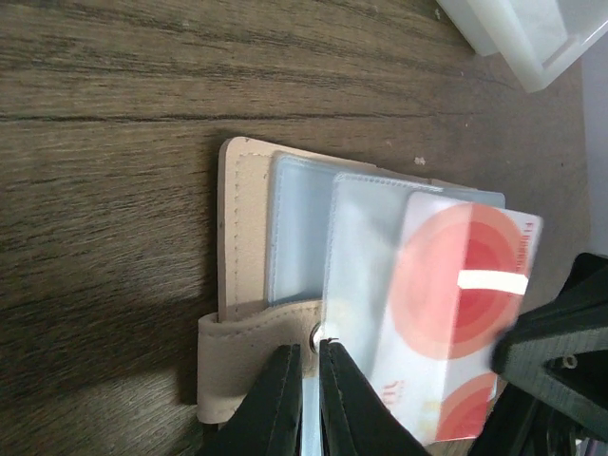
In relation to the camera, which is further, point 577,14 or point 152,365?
point 577,14

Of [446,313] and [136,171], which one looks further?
[446,313]

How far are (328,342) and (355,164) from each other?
0.06m

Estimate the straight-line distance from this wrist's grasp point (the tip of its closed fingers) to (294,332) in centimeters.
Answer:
1.0

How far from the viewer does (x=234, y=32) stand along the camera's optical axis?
95 mm

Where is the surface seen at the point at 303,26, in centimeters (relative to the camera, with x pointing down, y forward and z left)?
(-6.3, 11.3, 0.1)

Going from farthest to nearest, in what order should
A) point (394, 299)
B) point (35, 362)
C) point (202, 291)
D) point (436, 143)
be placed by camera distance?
point (436, 143) > point (394, 299) > point (202, 291) > point (35, 362)

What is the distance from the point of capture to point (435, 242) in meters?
0.12

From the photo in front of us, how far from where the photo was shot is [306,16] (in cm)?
11.4

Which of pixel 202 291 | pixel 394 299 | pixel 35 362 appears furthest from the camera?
pixel 394 299

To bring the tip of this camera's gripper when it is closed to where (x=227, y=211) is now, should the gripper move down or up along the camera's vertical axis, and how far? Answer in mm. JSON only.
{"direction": "up", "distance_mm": 39}

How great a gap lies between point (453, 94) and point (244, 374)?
0.17m

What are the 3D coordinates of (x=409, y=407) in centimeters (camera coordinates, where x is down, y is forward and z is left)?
(5.9, 12.4, -3.4)

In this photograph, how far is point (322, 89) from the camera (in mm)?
119

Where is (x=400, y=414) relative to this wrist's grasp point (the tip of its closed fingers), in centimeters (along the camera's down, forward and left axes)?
(2.6, 2.8, -3.0)

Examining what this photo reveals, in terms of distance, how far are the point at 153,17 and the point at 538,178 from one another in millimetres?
329

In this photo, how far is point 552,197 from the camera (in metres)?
0.35

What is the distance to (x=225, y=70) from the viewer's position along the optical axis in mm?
93

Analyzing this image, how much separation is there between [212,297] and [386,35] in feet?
0.40

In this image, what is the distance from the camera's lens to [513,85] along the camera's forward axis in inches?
10.53

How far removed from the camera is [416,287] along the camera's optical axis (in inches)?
4.58

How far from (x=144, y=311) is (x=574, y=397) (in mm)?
143

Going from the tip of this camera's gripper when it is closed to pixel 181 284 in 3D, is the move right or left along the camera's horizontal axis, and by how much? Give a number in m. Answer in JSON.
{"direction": "left", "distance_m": 0.029}

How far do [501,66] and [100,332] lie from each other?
278mm

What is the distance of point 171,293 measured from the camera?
0.267ft

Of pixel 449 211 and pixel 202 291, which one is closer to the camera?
pixel 202 291

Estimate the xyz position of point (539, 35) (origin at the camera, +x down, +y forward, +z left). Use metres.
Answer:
(-0.089, 0.168, -0.106)
